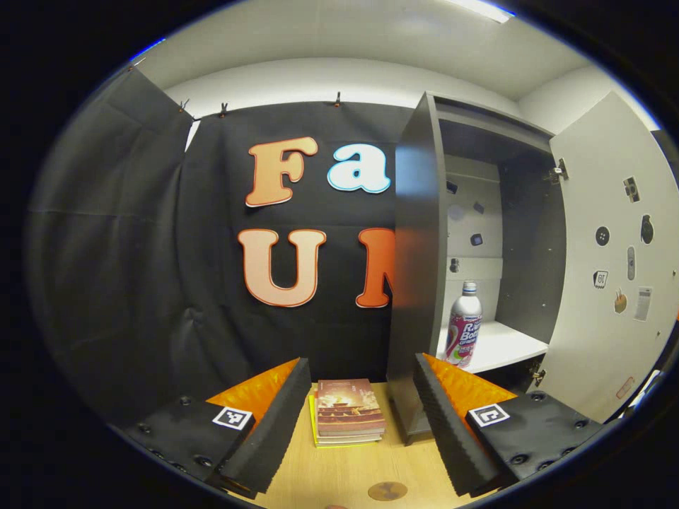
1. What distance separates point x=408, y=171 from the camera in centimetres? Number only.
50.6
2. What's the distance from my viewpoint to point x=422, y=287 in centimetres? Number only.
40.3
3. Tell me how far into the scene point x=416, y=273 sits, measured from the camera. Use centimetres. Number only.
44.9
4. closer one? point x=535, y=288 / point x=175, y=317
point x=535, y=288
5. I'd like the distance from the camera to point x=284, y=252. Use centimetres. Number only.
81.3
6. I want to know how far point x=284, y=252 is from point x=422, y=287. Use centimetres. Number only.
55.1
